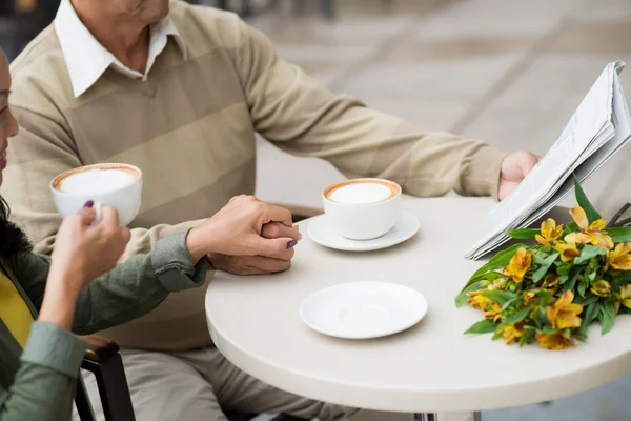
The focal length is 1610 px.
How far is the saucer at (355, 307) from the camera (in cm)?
181.7
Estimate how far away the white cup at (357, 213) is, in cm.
197.2
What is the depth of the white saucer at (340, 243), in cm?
201.5
